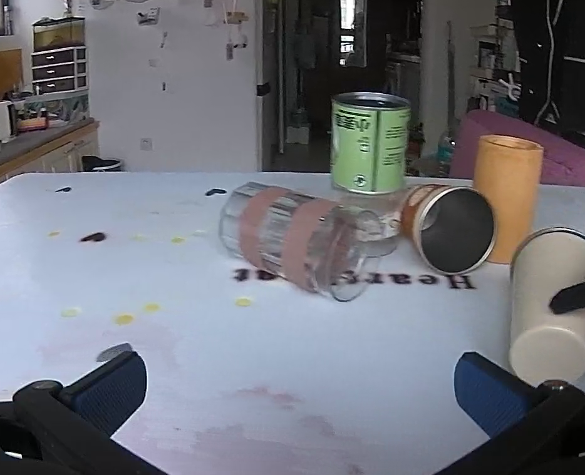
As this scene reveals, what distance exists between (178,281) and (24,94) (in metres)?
2.81

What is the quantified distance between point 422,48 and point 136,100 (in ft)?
5.86

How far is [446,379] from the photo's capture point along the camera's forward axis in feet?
0.93

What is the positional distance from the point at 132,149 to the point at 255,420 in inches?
113.25

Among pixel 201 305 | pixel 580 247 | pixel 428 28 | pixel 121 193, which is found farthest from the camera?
pixel 428 28

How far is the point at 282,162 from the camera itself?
3.55m

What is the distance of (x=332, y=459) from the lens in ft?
0.74

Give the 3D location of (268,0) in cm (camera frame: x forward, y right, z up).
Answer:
(271.1, -15.7, 151.0)

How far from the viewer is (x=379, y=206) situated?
434mm

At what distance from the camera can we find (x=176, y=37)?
8.467 ft

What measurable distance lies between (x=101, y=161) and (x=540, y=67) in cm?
251.1

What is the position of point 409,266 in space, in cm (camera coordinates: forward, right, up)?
(43.7, 11.1, -2.8)

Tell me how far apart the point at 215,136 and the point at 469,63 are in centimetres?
156.3

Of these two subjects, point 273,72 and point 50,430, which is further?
point 273,72

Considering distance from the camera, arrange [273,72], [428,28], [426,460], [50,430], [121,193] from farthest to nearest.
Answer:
[273,72]
[428,28]
[121,193]
[426,460]
[50,430]

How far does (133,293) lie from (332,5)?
4.43m

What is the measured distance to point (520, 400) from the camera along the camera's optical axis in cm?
9.7

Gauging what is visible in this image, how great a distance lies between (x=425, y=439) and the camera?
0.781 feet

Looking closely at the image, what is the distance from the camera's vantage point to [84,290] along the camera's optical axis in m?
0.39

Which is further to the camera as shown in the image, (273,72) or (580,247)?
(273,72)

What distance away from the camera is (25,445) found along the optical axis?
0.08m

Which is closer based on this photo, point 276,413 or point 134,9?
point 276,413

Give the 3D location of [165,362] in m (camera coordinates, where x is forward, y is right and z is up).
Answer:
(0.301, -0.086, -0.084)
